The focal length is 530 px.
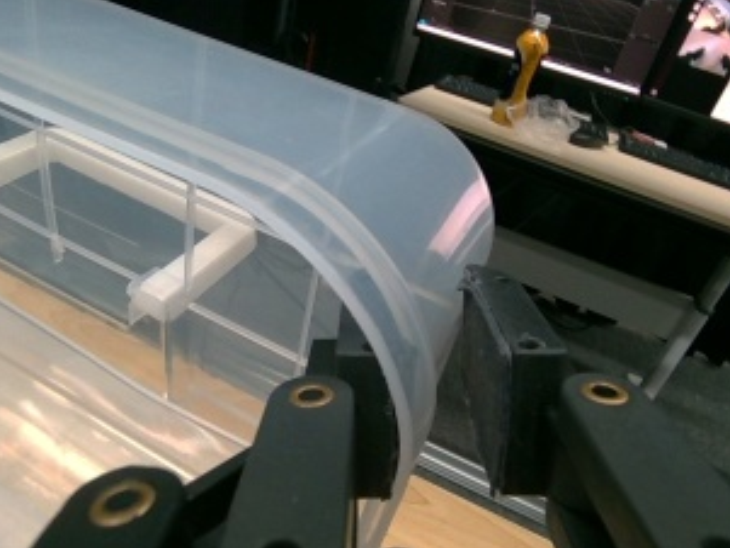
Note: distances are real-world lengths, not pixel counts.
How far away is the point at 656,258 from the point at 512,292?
193.0 cm

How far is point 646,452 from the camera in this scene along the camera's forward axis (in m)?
0.06

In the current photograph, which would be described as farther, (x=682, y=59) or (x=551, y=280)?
(x=551, y=280)

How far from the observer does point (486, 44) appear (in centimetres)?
129.7

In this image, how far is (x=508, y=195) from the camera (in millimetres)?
1719

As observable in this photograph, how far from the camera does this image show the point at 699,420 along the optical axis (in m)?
1.60

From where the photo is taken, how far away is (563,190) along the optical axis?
915 mm

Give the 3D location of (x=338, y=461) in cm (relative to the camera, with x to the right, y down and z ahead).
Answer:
(-0.3, 2.1, 6.0)

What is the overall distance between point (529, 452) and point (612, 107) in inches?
57.22

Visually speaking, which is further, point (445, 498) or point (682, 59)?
point (682, 59)

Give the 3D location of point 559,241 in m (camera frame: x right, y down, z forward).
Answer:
(0.662, -0.112, 1.770)

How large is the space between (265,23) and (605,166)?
1.14 m

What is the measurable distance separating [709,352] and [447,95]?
1.46 m

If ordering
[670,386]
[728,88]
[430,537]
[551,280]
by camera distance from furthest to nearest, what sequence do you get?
[670,386], [551,280], [728,88], [430,537]

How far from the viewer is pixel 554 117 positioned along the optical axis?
1049mm

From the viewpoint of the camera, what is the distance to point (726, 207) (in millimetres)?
973

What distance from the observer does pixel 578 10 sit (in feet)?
3.92

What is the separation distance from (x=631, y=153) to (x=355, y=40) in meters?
0.93

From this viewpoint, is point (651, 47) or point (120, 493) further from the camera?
point (651, 47)

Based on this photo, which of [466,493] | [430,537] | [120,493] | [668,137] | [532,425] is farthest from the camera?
[668,137]

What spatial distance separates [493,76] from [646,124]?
1.360 feet

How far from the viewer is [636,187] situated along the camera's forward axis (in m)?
0.92

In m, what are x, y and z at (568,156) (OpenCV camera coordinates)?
(0.395, -0.228, 1.003)
